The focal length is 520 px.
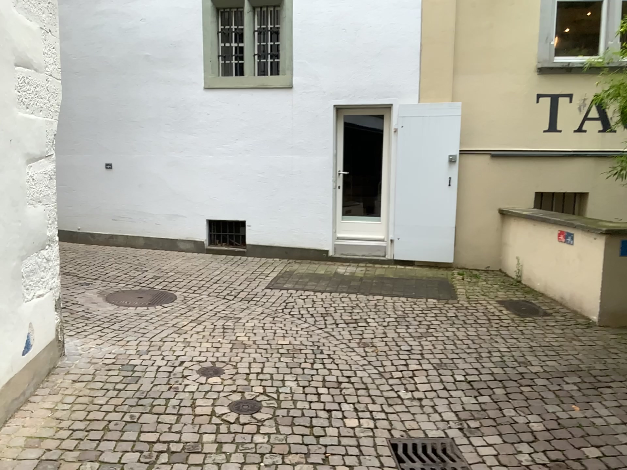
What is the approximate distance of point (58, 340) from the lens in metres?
3.89

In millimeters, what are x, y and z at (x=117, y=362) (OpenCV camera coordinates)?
(-1407, 937, 3852)

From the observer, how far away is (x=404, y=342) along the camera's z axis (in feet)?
14.9

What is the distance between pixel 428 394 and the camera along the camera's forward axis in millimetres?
3574

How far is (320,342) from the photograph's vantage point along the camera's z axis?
4500 millimetres

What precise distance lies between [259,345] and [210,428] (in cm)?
140

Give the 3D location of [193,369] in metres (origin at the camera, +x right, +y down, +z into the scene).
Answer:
(-0.84, 0.98, 3.80)

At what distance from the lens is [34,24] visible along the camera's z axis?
3330 mm

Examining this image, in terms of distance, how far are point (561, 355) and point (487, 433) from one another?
5.11ft

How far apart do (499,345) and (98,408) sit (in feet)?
10.5

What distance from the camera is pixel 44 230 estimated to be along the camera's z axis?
3543mm

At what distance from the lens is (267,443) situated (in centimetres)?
288

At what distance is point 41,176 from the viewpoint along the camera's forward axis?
343 centimetres

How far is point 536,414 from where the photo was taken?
3.30 metres

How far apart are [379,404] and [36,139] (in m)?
2.80

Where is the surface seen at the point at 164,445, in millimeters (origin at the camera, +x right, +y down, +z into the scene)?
(-773, 1128, 2801)
